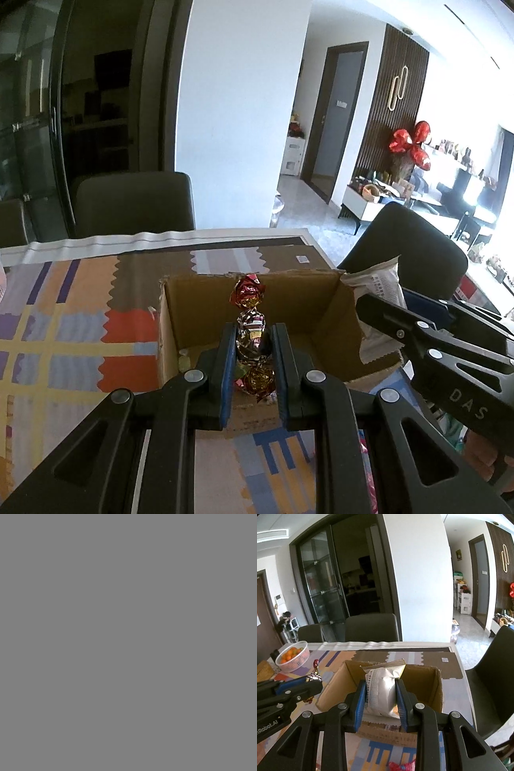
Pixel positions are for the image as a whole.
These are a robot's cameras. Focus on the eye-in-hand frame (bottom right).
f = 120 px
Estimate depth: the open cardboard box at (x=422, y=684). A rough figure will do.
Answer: Around 27 centimeters.
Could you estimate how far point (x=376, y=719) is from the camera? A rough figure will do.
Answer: Around 10 centimeters.
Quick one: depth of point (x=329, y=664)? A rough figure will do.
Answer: Around 55 centimeters.
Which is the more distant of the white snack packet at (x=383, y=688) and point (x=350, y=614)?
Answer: Point (x=350, y=614).
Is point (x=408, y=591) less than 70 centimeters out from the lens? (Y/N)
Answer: N.
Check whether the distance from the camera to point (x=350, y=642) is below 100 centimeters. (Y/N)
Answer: Y.
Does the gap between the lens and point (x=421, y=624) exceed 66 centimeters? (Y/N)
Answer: Y.
